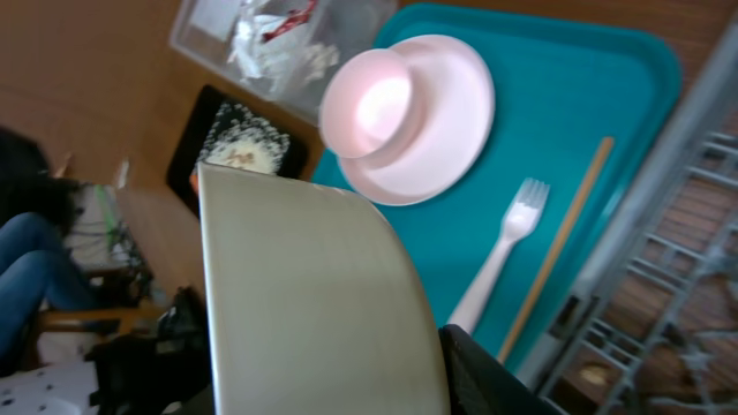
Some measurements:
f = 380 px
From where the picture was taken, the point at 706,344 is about 9.5 inches away.
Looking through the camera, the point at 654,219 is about 10.5 inches away.
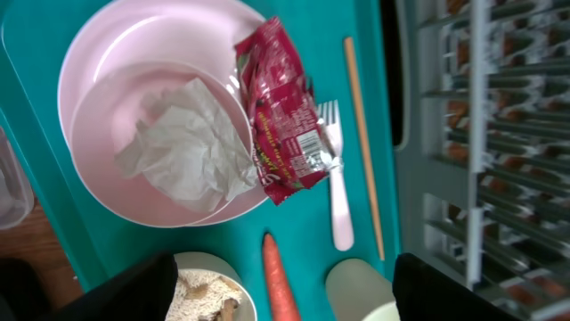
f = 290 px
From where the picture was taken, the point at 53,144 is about 9.0 inches away.
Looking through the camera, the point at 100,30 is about 8.0 inches away.
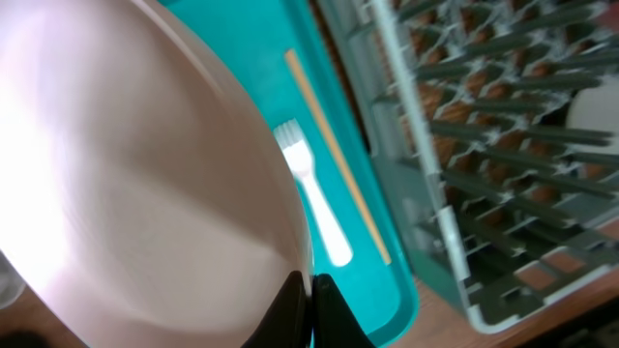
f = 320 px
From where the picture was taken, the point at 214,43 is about 10.1 inches away.
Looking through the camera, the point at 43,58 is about 4.6 inches away.
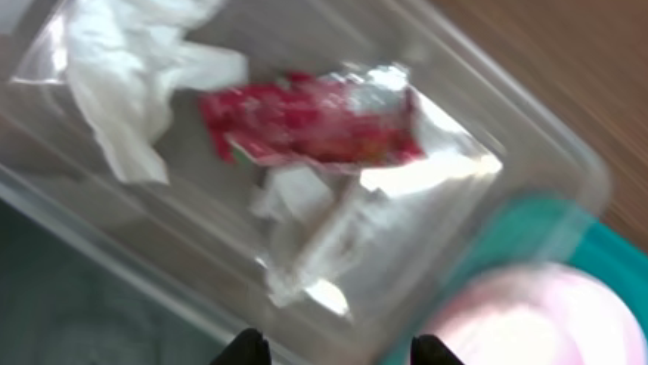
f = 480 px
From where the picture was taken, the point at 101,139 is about 11.5 inches away.
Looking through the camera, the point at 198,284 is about 13.1 inches away.
